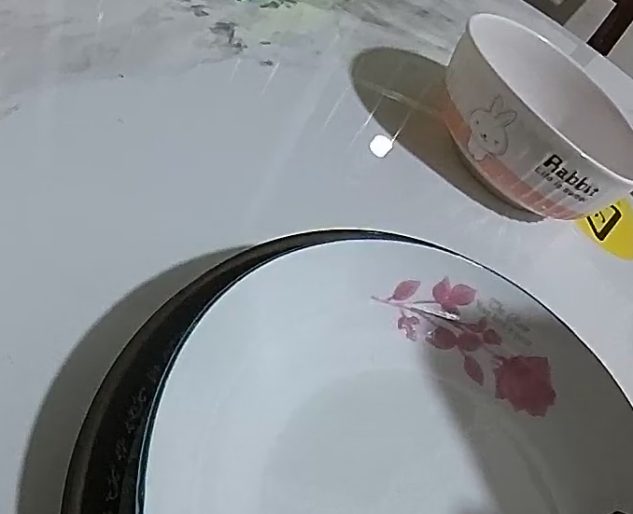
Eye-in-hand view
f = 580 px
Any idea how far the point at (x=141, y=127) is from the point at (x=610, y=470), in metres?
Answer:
About 0.212 m.
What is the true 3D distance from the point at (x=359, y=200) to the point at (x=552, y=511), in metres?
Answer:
About 0.140 m.
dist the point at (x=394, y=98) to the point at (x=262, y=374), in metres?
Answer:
About 0.206 m.
